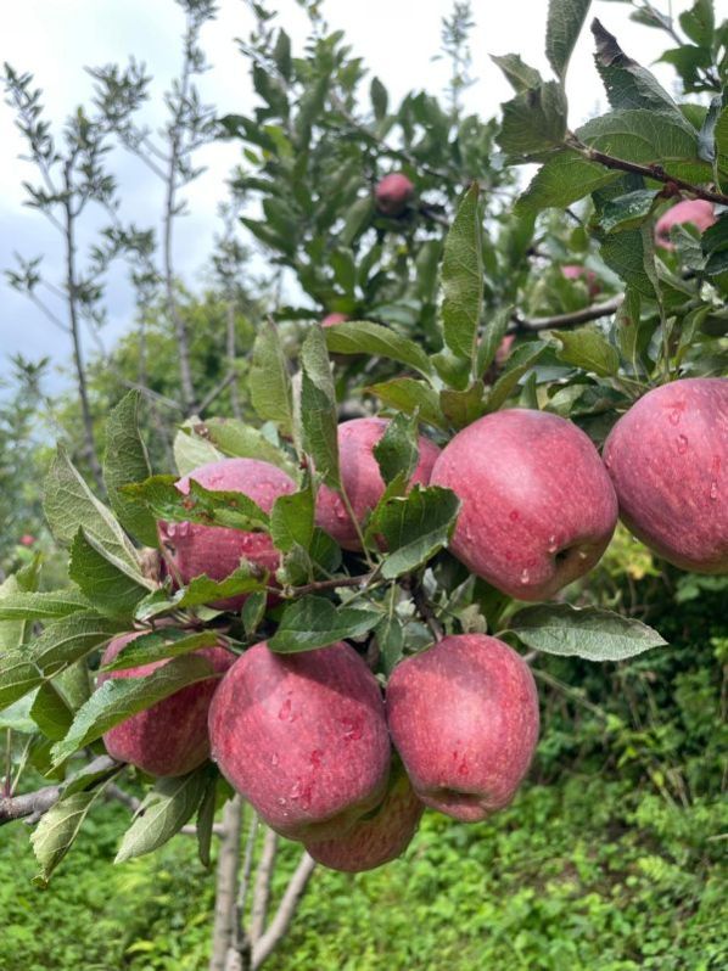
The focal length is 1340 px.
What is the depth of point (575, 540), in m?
0.568
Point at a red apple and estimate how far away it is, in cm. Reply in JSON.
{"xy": [302, 737], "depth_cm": 54.3}
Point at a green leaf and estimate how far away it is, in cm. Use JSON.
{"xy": [463, 278], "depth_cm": 58.2}
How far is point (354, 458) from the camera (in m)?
0.598
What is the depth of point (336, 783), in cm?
54.1
